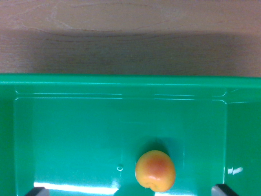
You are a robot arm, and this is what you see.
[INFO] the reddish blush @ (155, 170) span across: 3 centimeters
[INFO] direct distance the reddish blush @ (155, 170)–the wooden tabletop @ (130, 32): 22 centimeters
